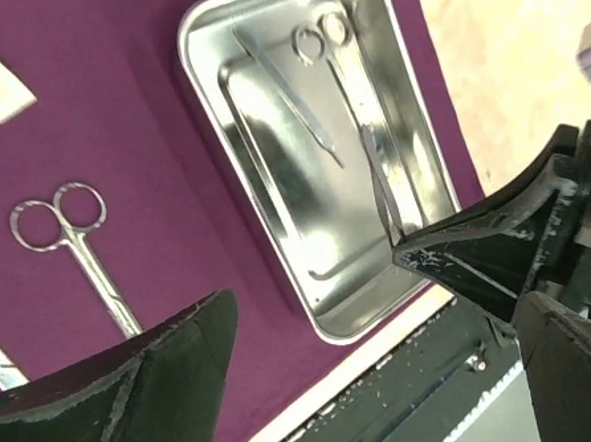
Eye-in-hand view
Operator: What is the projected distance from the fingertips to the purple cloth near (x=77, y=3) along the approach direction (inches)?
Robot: 8.1
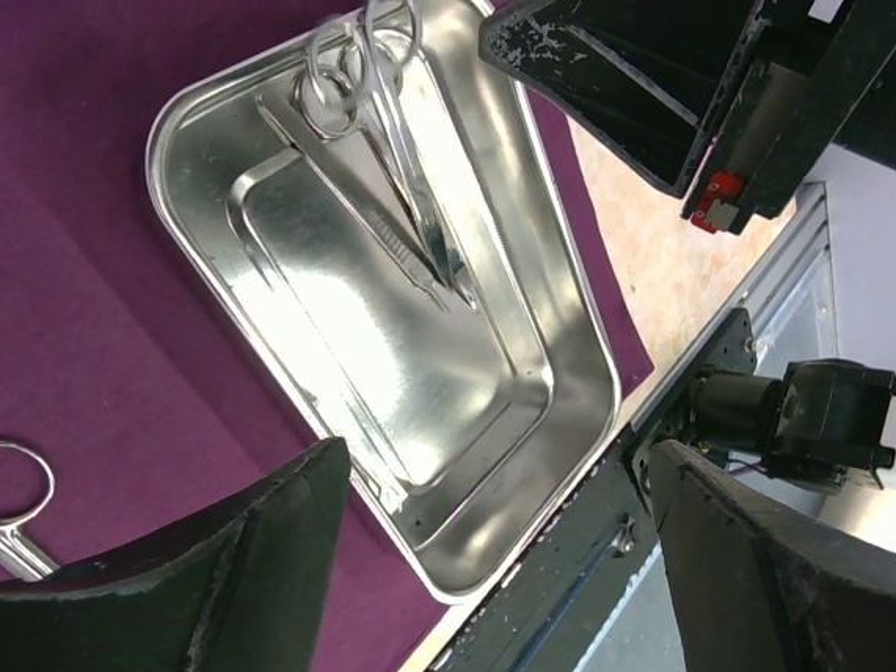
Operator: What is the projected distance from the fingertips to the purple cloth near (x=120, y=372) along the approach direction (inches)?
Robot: 2.2
